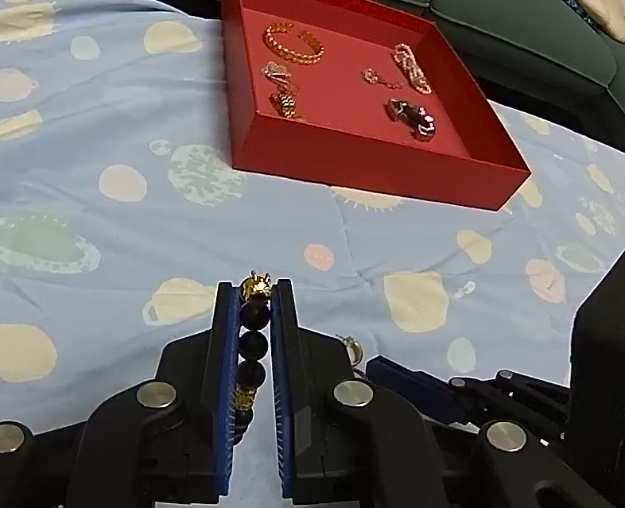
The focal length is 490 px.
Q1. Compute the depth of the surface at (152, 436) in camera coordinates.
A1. roughly 7.3cm

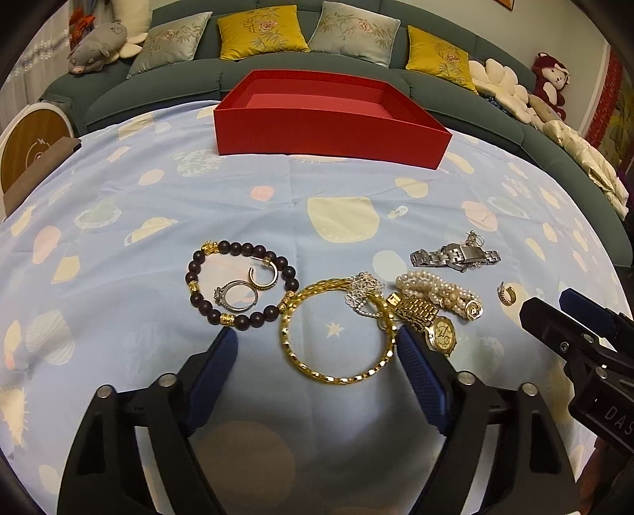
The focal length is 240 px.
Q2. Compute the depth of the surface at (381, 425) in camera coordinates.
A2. roughly 9.6cm

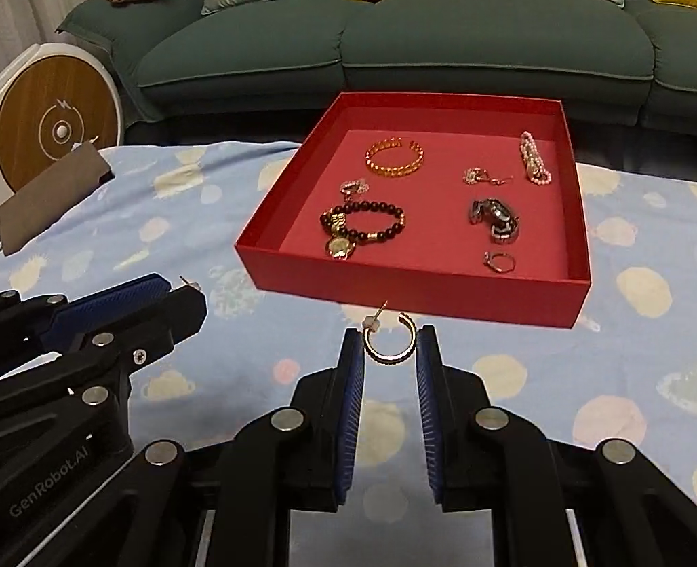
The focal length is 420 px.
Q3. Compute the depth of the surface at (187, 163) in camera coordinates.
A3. roughly 46.5cm

